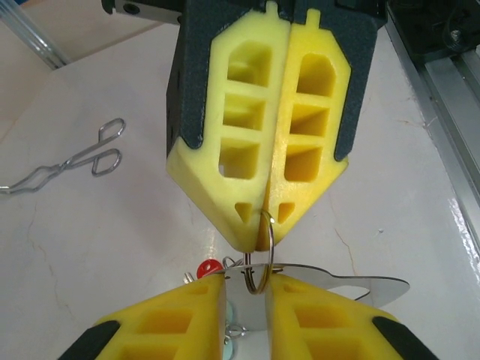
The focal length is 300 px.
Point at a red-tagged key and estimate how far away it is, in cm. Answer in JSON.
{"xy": [212, 262], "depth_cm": 25.0}
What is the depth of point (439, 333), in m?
0.169
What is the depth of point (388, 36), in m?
0.325
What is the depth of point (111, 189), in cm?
36.4
